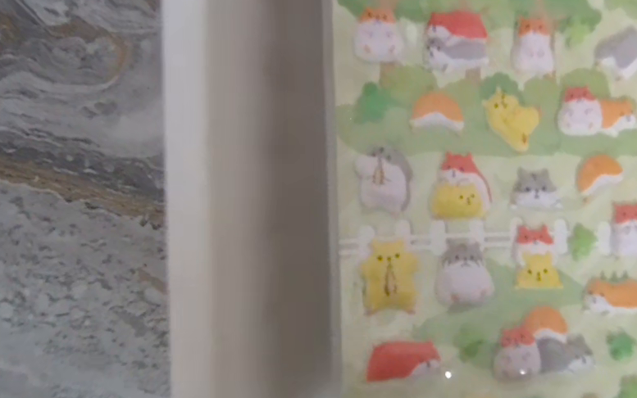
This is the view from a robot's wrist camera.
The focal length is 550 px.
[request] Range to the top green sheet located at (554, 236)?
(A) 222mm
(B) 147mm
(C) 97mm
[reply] (C)
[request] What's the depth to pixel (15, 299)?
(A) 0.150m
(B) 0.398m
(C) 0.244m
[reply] (A)
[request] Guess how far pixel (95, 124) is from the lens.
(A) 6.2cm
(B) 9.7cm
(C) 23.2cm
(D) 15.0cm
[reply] (D)
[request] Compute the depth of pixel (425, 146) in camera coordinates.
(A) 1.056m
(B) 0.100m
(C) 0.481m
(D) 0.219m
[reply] (B)
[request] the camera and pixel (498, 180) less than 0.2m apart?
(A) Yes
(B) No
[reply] (A)
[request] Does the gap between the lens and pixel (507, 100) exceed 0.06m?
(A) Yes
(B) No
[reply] (A)
